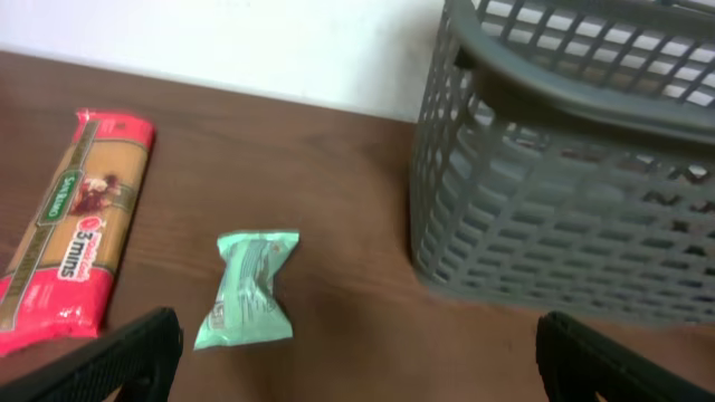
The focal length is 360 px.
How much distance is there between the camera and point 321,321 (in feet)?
1.194

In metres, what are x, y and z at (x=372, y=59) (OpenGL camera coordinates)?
(0.019, 0.219, -0.559)

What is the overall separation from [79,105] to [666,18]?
757 millimetres

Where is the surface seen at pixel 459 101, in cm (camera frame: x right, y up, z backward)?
(7.0, 7.0, -25.5)

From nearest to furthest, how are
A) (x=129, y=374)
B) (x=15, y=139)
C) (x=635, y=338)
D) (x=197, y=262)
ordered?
(x=129, y=374), (x=197, y=262), (x=635, y=338), (x=15, y=139)

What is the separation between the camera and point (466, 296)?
0.393 m

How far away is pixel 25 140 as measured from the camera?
45.1cm

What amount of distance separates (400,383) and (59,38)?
0.694m

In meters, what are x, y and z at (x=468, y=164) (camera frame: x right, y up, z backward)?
(0.078, 0.026, -0.260)

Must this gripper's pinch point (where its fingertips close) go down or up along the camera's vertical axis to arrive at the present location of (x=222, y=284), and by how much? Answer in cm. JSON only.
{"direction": "down", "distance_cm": 4.1}

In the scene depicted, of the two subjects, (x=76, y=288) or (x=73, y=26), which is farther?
(x=73, y=26)

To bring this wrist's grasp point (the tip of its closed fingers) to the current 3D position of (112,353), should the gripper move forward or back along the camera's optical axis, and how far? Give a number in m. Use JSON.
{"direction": "back", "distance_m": 0.024}

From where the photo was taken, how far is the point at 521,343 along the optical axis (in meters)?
0.387

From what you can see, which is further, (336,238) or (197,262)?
(336,238)

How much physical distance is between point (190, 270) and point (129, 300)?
2.33 inches

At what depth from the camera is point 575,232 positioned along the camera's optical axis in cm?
27.6

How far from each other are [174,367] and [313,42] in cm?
53.2

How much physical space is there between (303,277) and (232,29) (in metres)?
0.388

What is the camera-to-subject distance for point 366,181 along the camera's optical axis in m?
0.515

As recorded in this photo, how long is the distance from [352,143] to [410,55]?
0.524 feet

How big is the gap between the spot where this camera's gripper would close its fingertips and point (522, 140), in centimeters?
18.1

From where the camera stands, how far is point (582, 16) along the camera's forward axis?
40.8cm

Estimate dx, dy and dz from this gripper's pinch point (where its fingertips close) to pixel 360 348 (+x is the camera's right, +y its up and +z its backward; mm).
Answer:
(1, -110, -257)

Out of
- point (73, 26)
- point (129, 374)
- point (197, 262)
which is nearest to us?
point (129, 374)

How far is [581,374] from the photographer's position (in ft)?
0.251

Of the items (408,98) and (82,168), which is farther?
(408,98)

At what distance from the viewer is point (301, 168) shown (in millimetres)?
509
